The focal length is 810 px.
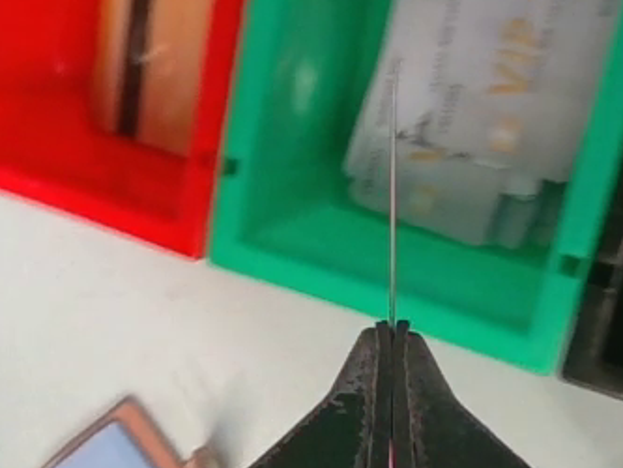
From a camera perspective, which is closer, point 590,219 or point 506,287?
point 590,219

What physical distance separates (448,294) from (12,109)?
189 millimetres

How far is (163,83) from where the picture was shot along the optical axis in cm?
34.3

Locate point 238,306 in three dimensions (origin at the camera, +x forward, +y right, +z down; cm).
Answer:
(36.7, -3.2, 3.2)

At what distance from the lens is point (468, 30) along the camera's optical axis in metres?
0.275

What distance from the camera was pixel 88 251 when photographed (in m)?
0.395

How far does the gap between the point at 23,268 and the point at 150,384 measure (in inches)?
3.41

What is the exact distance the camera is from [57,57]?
0.343 m

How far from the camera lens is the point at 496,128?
278mm

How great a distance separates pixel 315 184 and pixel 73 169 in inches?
3.56

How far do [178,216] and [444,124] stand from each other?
3.84 inches

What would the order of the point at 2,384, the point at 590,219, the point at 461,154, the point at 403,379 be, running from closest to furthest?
the point at 403,379 < the point at 590,219 < the point at 461,154 < the point at 2,384

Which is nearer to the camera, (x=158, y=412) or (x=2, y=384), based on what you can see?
(x=158, y=412)

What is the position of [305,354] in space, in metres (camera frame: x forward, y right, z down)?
(0.357, -0.002, 0.053)

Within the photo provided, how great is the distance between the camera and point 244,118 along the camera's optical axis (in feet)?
0.849

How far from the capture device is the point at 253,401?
0.372 m

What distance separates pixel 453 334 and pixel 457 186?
6.8 centimetres

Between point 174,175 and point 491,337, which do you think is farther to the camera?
point 174,175

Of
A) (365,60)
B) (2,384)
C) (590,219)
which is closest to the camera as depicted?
(590,219)

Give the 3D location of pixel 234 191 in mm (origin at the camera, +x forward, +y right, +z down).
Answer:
(264, -24, -13)

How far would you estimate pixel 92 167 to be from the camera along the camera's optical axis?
0.319m

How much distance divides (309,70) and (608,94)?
0.349 feet

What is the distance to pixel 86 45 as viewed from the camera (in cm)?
35.4
